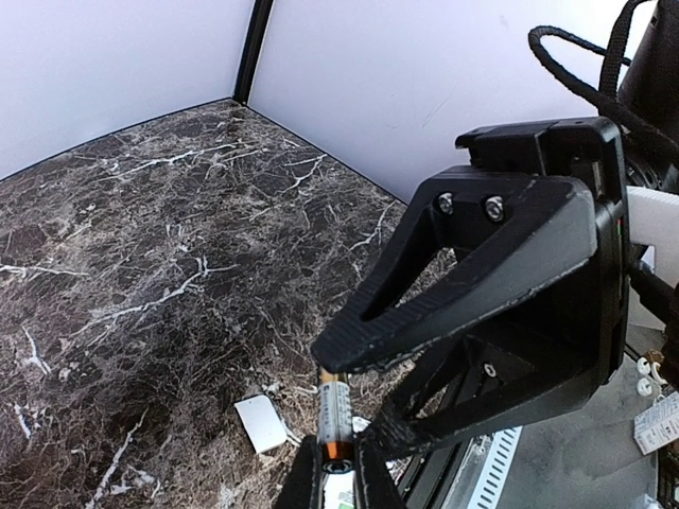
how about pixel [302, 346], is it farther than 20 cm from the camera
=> Yes
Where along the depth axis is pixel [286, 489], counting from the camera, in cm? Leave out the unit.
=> 6.5
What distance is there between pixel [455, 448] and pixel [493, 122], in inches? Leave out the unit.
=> 21.3
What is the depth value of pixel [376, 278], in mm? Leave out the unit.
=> 107
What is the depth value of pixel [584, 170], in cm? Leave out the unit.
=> 8.9
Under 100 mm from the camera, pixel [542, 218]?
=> Yes
